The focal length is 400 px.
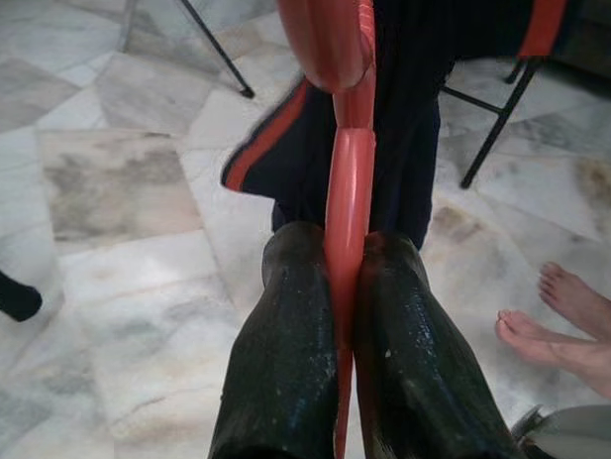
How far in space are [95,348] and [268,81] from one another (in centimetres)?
74.2

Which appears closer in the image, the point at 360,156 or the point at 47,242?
the point at 360,156

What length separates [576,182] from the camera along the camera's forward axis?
959mm

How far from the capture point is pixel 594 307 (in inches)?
30.20

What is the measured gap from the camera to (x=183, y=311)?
2.495 ft

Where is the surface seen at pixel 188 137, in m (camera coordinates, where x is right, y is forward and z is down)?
(-0.279, 0.949, -0.219)

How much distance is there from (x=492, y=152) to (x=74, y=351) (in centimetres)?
101.3

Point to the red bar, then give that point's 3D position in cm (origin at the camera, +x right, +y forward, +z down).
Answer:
(348, 171), at (0.9, 8.6, -1.3)

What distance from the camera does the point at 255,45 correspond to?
1108mm

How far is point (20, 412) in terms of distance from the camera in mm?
664

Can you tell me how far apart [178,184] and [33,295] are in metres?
0.35

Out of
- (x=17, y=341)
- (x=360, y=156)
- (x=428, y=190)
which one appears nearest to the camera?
(x=360, y=156)

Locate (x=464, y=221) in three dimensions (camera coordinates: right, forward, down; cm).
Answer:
(35.9, 89.9, -1.8)

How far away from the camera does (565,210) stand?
92.2 cm

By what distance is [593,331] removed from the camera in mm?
770

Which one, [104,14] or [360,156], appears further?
[104,14]

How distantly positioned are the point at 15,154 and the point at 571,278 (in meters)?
1.23

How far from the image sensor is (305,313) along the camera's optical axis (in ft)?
0.20
